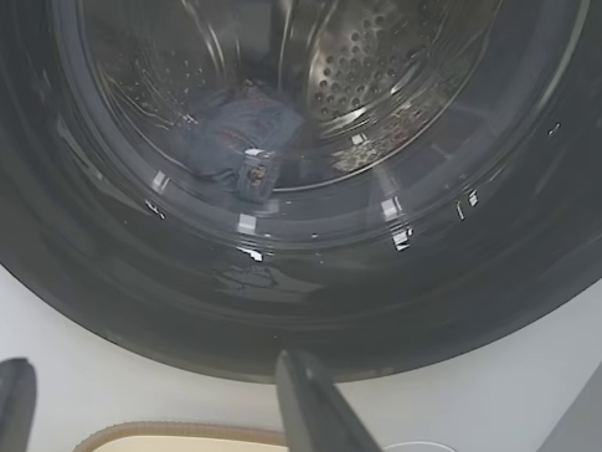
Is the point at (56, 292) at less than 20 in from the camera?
Yes.
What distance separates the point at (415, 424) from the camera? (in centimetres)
52.0
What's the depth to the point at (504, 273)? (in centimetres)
39.9
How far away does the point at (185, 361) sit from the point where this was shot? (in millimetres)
409
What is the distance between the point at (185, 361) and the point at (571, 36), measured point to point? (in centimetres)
29.7
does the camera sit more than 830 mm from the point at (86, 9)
No.
